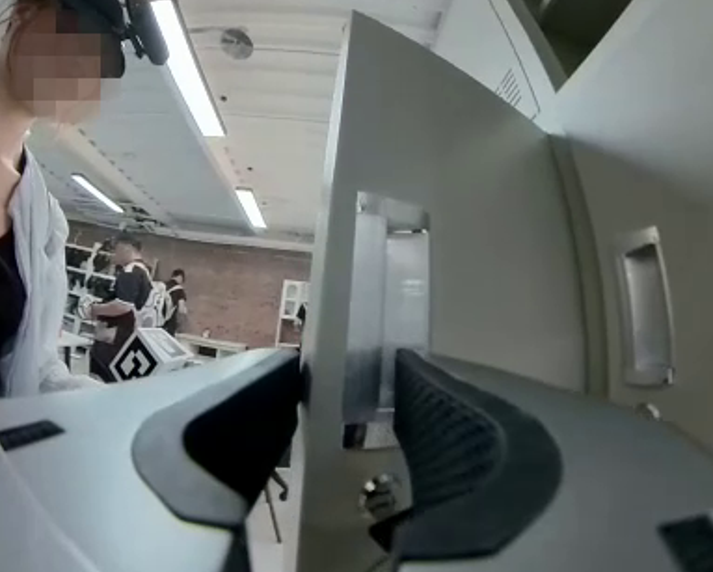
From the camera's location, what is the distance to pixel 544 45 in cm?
23.4

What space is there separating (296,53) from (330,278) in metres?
2.11

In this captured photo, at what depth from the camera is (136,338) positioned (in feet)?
0.95

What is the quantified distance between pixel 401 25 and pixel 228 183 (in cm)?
274.3

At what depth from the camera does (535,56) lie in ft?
0.78

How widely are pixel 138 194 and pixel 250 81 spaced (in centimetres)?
318.7

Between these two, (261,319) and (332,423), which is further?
(261,319)

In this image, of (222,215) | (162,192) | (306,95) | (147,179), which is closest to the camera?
(306,95)

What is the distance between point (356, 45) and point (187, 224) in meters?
5.28

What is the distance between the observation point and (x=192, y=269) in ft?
14.88

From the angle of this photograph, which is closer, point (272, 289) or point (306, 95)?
point (306, 95)

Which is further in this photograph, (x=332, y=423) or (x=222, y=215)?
(x=222, y=215)

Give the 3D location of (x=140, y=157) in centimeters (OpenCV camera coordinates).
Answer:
(-273.1, -147.2, 271.0)

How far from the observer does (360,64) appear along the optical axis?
114 mm

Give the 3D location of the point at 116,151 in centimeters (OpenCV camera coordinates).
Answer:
(-305.5, -151.8, 257.4)

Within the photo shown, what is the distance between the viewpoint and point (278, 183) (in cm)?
336.6

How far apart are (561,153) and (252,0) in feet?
6.30

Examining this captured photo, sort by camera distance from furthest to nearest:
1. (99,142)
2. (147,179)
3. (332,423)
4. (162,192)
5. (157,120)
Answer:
(162,192), (147,179), (99,142), (157,120), (332,423)

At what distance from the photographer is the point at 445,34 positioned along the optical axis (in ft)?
1.56

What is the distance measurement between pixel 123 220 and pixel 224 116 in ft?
11.65

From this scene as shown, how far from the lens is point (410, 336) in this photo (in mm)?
122

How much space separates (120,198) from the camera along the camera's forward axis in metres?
3.62

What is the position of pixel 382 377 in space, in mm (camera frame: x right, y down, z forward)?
(11, 37, 116)
